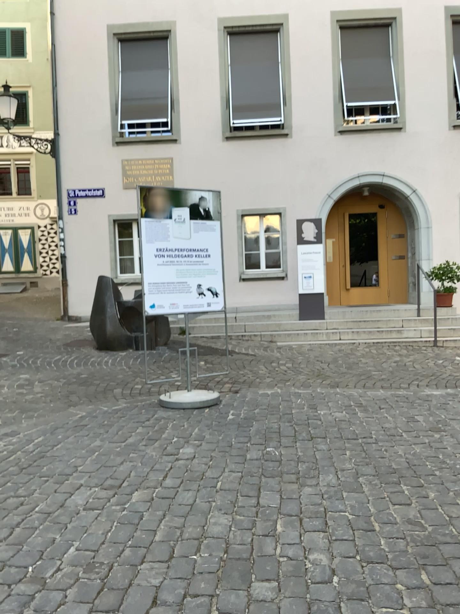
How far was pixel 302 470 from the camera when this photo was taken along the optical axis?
10.5 ft

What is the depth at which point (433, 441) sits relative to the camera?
365cm

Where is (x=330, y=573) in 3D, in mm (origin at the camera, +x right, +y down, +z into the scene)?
(417, 1118, 2109)

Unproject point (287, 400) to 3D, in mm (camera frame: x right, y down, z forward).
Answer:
(555, 949, 4871)

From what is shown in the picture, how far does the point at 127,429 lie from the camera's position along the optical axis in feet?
13.4

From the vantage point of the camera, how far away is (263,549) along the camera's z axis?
230 centimetres

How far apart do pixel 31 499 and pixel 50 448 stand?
2.70 feet

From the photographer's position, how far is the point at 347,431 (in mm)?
3938

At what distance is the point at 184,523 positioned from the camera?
2547 mm

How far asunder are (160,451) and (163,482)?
550 mm

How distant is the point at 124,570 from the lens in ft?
7.11

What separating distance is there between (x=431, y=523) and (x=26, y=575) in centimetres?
187

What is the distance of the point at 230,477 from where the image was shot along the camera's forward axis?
3.10 meters

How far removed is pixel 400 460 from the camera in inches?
131

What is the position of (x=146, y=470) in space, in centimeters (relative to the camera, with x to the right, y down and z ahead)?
(-52, 106, 322)
